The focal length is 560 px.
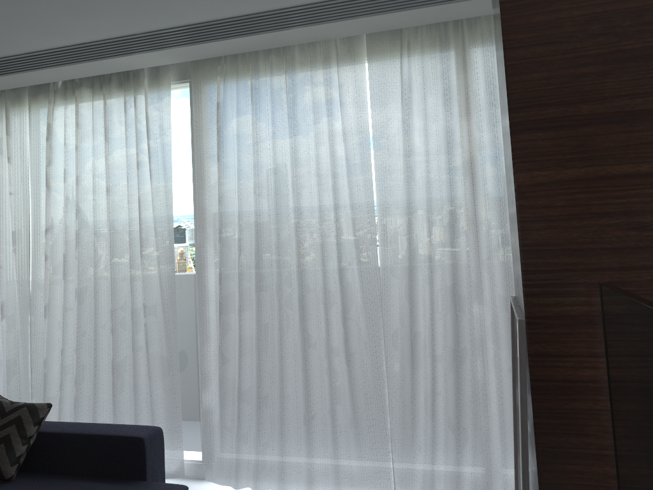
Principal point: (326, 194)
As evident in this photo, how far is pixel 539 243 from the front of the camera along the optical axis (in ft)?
4.29

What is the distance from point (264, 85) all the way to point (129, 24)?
85cm

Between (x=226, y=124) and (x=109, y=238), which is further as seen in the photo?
(x=109, y=238)

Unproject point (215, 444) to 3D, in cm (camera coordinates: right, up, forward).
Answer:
(-65, -147, 331)

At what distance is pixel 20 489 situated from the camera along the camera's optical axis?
8.69ft

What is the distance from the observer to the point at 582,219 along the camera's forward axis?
1.29 meters

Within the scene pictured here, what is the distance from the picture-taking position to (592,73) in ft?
4.27

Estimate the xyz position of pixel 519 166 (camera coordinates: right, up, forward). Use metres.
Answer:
(0.46, 0.07, 1.33)

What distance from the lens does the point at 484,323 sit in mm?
2920

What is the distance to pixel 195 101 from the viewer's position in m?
3.49

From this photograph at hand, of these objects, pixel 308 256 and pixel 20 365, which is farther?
pixel 20 365

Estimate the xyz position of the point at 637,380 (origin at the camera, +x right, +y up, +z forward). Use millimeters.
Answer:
(510, -305, 924)

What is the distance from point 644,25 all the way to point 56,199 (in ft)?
11.7

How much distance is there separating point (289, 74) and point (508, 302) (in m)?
1.75

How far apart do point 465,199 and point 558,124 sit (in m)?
1.74

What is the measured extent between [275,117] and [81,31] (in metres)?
1.12

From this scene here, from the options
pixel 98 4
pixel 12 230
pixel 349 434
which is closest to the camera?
pixel 98 4

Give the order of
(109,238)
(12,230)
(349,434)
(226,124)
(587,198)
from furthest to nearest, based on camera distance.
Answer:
(12,230)
(109,238)
(226,124)
(349,434)
(587,198)

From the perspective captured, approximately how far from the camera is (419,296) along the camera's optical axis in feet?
9.96

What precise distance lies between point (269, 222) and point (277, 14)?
1180 millimetres

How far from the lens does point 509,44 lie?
136 cm

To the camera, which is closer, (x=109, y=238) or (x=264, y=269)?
(x=264, y=269)

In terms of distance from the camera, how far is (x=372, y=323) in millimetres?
3092
